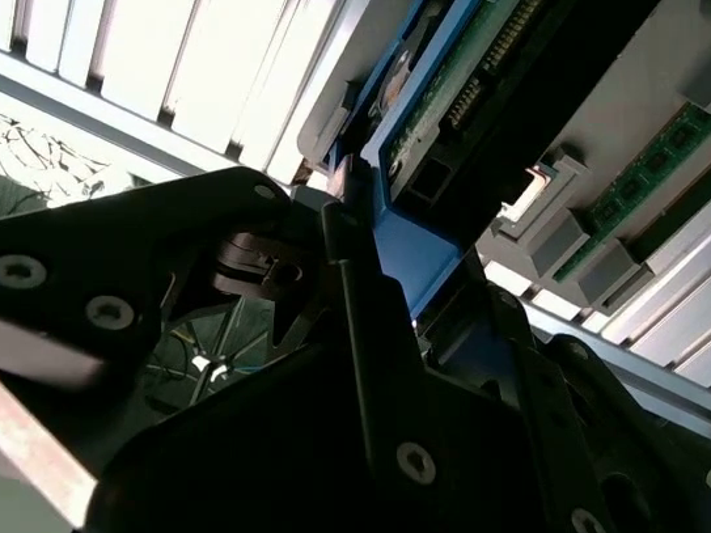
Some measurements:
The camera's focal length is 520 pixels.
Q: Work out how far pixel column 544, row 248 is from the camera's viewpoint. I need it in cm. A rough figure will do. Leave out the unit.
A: 29
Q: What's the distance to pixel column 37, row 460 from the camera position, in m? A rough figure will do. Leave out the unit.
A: 0.06
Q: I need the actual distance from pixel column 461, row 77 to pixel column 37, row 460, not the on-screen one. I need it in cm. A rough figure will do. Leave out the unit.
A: 11
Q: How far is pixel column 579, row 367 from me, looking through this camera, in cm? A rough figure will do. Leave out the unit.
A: 12
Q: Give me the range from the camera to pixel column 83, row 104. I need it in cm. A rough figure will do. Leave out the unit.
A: 27
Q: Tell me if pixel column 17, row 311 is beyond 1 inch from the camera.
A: yes
